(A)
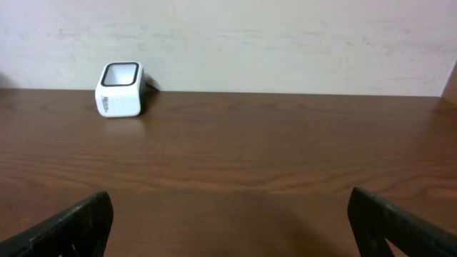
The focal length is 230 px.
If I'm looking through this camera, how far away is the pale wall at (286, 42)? 53.9 centimetres
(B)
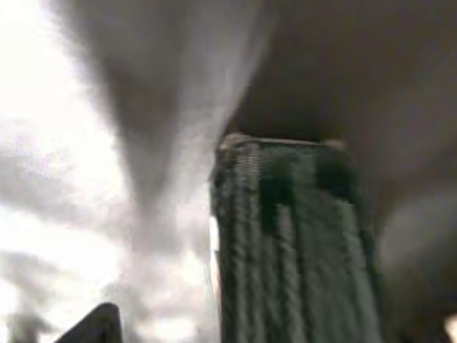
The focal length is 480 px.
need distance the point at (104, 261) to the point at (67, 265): 1.0 centimetres
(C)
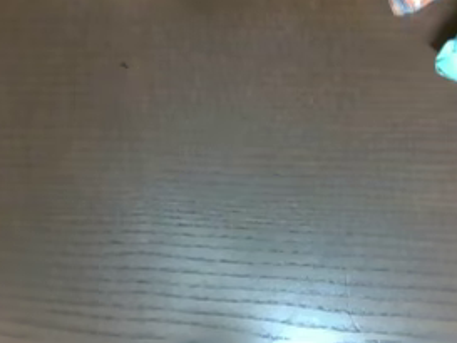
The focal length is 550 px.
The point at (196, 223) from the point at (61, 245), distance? 7.1 centimetres
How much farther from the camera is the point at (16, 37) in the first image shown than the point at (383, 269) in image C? 28.4 centimetres
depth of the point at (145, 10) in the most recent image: 25.8 centimetres
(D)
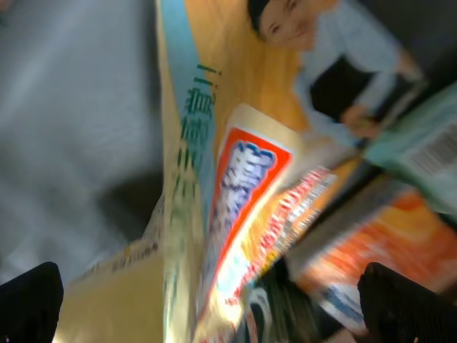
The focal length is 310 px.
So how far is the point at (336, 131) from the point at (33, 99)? 14.3 centimetres
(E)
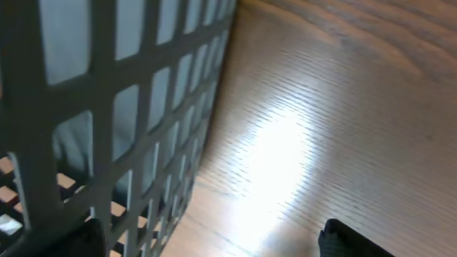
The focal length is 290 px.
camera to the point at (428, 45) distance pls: 20.9 centimetres
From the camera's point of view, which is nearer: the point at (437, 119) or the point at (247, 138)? The point at (437, 119)
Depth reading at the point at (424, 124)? 23.0 centimetres
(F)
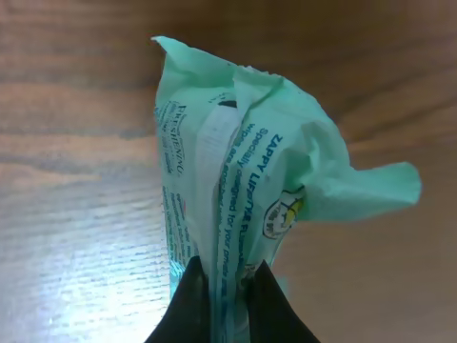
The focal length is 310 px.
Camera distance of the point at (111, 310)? 17.7 centimetres
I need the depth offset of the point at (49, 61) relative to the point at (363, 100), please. -4.3 centimetres
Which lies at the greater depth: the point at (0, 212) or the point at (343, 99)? The point at (343, 99)
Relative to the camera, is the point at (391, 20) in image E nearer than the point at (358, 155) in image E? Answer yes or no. Yes
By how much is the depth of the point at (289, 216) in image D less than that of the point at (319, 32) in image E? 7.9 centimetres
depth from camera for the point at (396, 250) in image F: 21.7 centimetres
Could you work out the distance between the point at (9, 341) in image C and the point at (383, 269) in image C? 20.4 centimetres
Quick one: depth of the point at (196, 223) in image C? 27.4 centimetres
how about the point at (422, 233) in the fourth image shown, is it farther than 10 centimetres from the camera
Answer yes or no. Yes
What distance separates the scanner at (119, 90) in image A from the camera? 46.1 centimetres
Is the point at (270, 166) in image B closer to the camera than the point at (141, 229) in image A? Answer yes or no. Yes
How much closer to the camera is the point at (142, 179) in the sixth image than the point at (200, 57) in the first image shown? 39.4 centimetres
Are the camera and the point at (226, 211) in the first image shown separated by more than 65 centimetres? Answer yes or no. No
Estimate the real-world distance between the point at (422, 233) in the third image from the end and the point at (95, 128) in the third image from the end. 16.4 centimetres
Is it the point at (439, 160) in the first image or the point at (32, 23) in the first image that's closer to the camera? The point at (439, 160) in the first image
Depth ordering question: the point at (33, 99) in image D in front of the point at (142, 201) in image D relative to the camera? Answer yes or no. Yes
